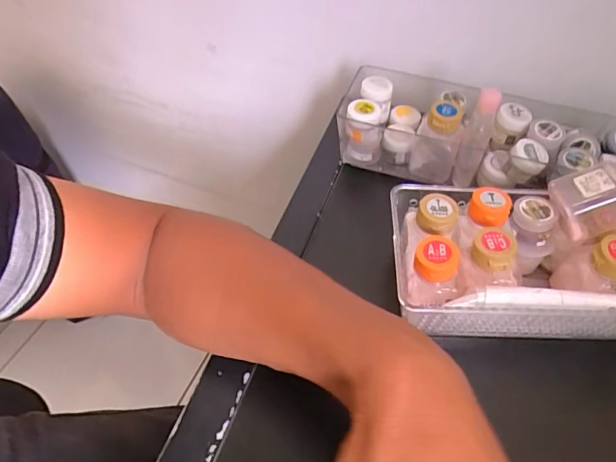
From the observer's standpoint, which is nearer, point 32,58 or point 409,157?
point 409,157

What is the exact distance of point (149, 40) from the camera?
68.6cm

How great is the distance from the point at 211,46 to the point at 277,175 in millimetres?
260

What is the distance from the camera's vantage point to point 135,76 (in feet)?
2.462

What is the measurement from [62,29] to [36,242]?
684 mm

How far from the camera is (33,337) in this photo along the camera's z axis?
41.63 inches

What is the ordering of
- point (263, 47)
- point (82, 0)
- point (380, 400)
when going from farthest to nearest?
point (82, 0), point (263, 47), point (380, 400)

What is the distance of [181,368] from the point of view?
1051 mm

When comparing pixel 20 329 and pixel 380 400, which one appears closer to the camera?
pixel 380 400

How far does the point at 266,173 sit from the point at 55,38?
0.430 m

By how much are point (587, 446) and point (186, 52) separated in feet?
2.191

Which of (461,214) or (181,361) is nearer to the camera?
(461,214)

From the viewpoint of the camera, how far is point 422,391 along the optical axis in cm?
17.9

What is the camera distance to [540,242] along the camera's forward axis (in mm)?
326

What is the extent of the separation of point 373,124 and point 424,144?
0.052 meters

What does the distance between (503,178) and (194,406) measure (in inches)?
12.24

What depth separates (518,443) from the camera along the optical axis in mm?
382

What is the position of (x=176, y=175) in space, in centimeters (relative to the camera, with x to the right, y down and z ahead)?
(-24.8, -10.7, 87.4)

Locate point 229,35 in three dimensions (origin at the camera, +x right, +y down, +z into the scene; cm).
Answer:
(-9.3, -23.7, 55.0)

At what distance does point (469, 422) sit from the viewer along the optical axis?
173 mm

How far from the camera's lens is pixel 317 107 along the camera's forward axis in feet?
2.037

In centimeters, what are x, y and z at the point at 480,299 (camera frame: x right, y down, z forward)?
(11.5, 4.5, 28.7)

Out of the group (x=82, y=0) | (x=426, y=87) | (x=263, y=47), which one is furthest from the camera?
(x=82, y=0)
